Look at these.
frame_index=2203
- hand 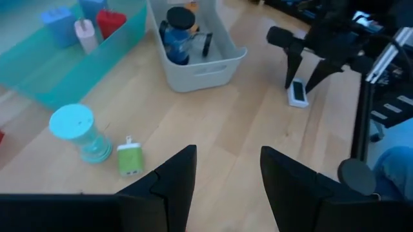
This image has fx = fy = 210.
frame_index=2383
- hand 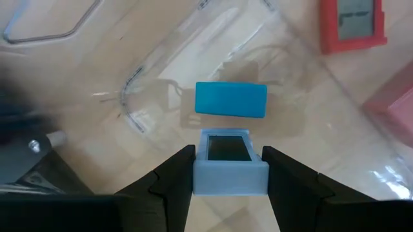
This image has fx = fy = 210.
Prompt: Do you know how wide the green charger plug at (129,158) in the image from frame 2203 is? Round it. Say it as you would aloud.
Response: Three centimetres.

